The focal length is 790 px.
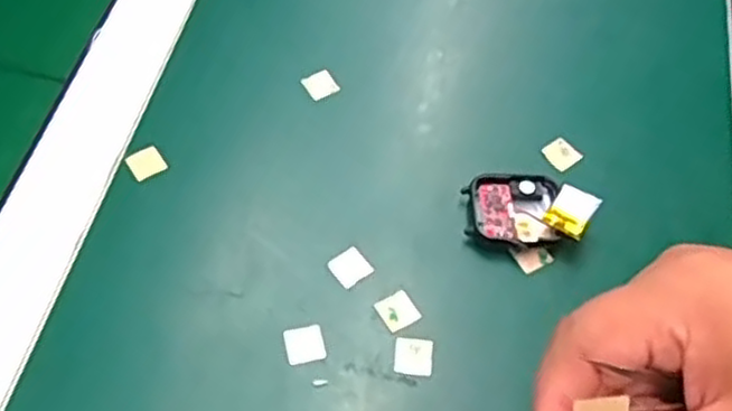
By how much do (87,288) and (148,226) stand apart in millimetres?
39

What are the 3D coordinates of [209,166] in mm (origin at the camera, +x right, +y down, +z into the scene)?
(-76, -19, 383)

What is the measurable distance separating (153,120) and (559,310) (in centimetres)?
21.5

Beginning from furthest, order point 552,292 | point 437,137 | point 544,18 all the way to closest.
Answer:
point 544,18
point 437,137
point 552,292

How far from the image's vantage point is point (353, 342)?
338mm

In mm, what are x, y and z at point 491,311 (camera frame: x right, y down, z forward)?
(56, 47, 351)

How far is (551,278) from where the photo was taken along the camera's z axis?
0.362m

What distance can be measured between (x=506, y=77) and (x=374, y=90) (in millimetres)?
73

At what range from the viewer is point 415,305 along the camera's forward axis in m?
0.348

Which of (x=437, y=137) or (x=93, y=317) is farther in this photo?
(x=437, y=137)

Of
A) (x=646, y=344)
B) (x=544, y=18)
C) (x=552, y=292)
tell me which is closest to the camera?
(x=646, y=344)

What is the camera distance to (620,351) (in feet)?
0.802

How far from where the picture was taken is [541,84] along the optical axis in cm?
42.9

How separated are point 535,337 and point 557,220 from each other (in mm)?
55

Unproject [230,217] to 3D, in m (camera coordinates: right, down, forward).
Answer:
(-0.063, 0.006, 0.369)

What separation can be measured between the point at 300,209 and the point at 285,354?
7.2cm

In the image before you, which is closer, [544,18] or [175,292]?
[175,292]

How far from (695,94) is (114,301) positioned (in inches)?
12.28

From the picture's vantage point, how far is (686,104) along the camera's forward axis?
421mm

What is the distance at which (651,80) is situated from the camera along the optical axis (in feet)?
1.411

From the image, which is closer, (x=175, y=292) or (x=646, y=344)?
(x=646, y=344)

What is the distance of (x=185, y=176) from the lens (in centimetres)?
37.9

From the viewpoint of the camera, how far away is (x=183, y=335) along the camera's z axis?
1.100ft
